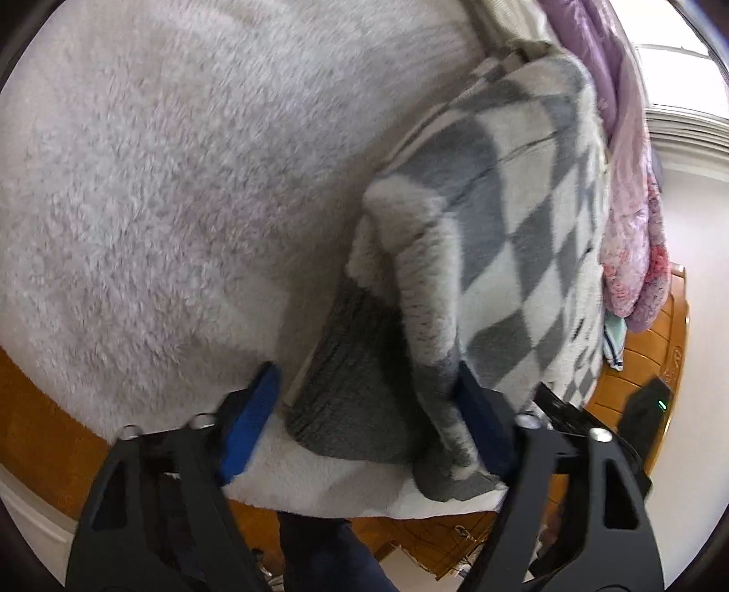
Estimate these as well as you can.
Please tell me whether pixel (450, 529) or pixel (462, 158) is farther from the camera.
pixel (450, 529)
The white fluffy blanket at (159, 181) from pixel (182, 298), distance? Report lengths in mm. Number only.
48
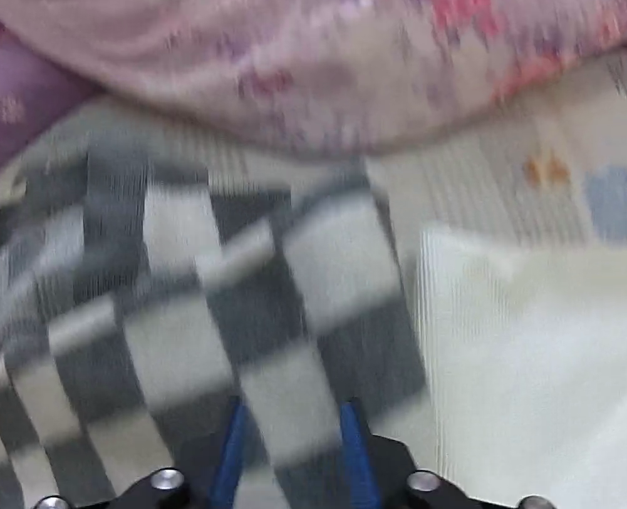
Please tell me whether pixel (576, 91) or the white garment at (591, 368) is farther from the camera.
pixel (576, 91)
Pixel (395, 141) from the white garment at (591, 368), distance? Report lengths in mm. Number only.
175
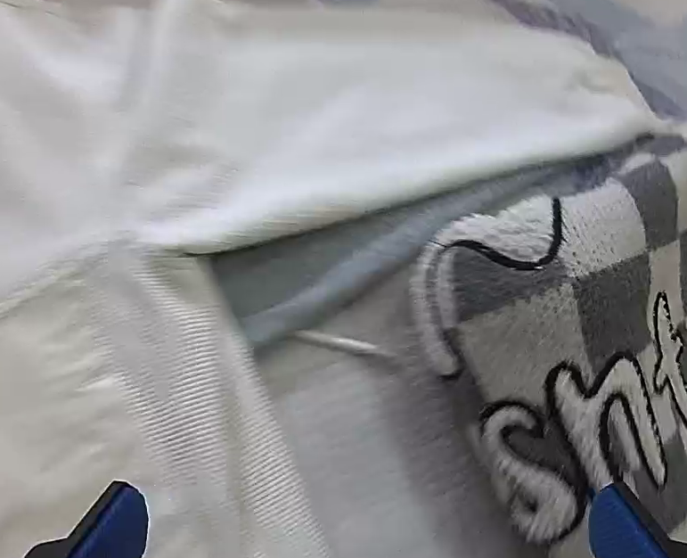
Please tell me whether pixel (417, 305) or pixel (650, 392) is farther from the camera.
pixel (417, 305)
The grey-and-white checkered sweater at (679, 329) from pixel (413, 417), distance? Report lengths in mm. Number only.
151
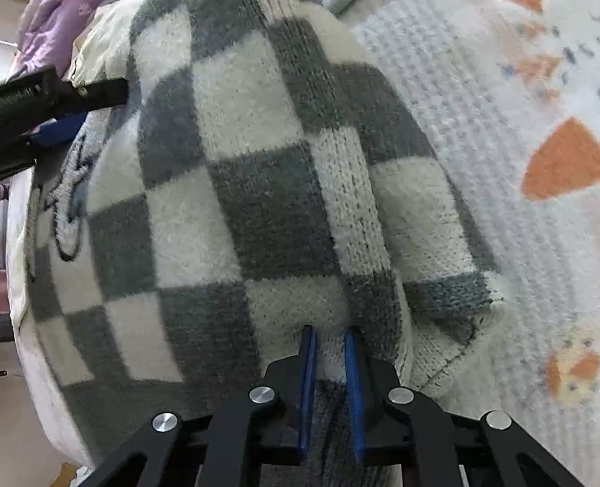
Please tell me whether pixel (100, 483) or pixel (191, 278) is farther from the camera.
pixel (191, 278)
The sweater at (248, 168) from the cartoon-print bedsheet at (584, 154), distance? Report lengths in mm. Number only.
159
